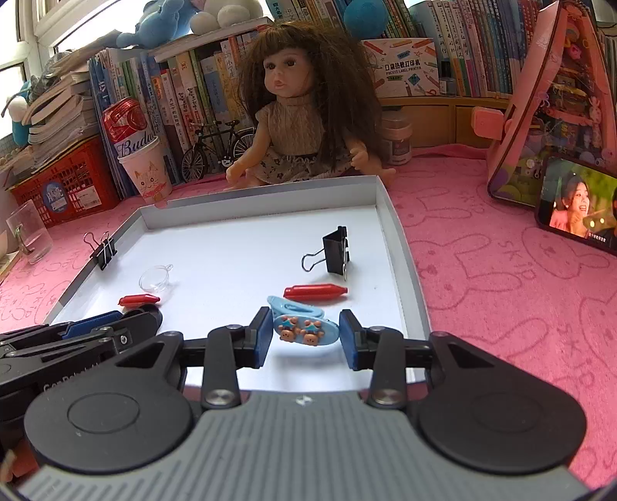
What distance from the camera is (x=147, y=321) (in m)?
0.175

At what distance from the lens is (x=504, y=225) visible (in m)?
0.239

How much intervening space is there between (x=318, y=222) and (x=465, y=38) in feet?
1.292

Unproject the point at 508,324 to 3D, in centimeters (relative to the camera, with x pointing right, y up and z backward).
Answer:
(13.8, -5.4, -15.5)

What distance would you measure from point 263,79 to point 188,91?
17.3 centimetres

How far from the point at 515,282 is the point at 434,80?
1.117ft

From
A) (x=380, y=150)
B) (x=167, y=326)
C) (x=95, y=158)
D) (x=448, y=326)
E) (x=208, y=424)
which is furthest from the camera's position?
(x=95, y=158)

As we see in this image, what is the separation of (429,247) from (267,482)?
23.4cm

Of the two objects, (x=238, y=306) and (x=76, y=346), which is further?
(x=238, y=306)

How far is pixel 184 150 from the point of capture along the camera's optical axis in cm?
46.5

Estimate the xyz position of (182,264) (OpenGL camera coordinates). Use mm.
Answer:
(-121, -19, -267)

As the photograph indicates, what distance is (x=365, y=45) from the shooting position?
341 millimetres

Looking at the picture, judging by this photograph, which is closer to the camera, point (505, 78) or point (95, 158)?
point (505, 78)

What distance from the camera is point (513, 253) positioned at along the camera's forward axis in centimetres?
20.7

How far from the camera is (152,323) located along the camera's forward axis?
0.180m

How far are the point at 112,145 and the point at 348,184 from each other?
1.470ft

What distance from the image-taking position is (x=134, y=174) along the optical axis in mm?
394

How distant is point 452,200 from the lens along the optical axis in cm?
29.0

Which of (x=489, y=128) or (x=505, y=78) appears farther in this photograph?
(x=505, y=78)

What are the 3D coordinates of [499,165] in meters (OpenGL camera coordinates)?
(0.209, 0.087, -0.250)

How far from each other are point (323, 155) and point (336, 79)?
0.101 metres

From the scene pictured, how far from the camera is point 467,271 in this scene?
0.666ft

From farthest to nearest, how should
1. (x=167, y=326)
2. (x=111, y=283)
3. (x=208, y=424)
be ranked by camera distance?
(x=111, y=283), (x=167, y=326), (x=208, y=424)
